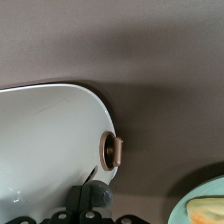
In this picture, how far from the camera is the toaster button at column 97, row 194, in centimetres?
15.0 centimeters

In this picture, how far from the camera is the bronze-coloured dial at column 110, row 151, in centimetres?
21.2 centimeters

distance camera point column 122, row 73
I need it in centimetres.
22.8 centimeters

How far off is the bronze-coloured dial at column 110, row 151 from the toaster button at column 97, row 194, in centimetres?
6.5 centimeters

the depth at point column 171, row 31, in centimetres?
20.2 centimeters

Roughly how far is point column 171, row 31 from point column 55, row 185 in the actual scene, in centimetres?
16.2 centimeters

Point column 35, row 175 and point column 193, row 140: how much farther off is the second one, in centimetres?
10.3 centimeters

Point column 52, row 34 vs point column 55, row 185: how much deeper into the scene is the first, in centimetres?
9.7 centimeters

